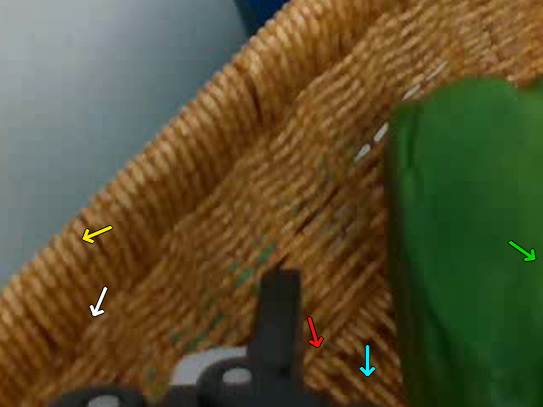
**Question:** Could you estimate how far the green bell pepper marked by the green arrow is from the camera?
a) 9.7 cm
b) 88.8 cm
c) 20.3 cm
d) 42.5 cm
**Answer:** c

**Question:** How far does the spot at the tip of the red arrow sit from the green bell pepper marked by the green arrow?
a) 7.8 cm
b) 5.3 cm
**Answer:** a

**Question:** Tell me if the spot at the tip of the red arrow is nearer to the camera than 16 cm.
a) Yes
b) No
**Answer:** b

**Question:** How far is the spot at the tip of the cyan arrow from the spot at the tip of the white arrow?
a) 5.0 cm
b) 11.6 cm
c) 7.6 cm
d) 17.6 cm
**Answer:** c

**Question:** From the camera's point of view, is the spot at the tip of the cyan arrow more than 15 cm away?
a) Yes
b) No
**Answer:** a

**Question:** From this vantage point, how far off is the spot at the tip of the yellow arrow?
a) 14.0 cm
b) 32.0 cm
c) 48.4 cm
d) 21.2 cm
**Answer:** d

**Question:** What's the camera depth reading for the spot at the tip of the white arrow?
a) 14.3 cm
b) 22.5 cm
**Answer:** b

